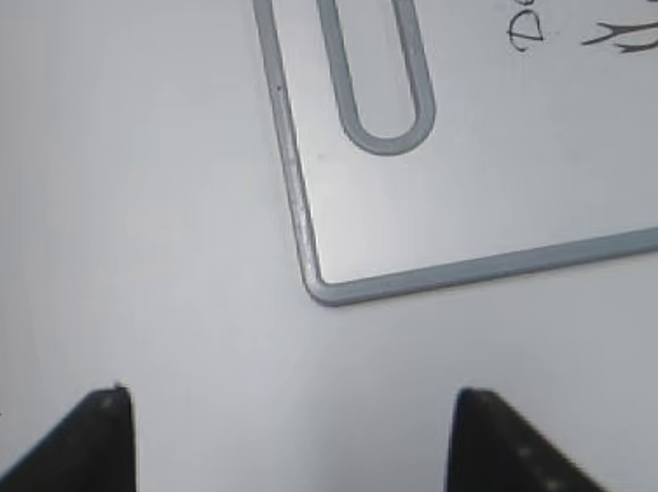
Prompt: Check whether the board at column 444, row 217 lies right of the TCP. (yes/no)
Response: yes

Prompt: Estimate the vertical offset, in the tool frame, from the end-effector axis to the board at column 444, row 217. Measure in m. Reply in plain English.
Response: The up/down offset of the board at column 444, row 217 from the tool axis, in gripper coordinates, is 0.047 m down.

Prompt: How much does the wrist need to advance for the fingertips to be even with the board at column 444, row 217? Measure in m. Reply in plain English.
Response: Ignoring sideways offset, the board at column 444, row 217 is ahead of the fingertips along the approach axis by 0.229 m.

